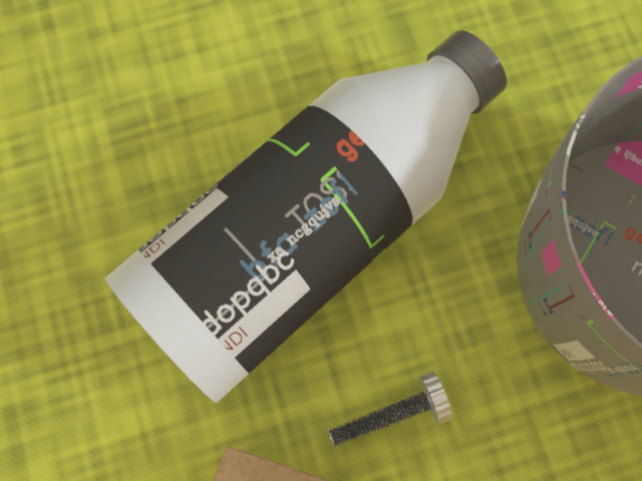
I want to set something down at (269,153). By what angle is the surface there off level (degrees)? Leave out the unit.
42

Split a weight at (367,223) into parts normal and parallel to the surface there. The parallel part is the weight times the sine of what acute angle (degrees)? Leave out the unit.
48

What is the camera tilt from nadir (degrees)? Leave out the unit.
15

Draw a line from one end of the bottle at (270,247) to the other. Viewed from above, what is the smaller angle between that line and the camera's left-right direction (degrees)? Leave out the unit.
43

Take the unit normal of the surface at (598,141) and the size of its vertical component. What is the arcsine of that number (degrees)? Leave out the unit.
7

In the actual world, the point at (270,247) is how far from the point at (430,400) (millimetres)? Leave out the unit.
86

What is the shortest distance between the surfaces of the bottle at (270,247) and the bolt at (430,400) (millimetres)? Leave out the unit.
35

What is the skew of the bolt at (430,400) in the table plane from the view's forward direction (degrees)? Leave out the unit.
69

